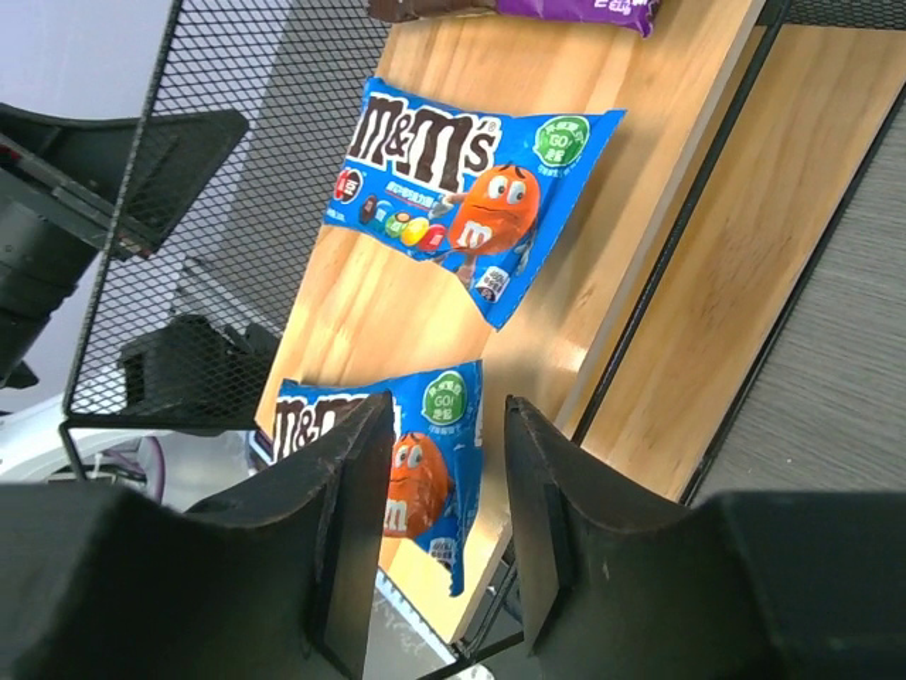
Question: Sideways move to line up with the plank located at (x=375, y=315), please. Give it in centimeters. Roughly is fine.
Answer: left: 3 centimetres

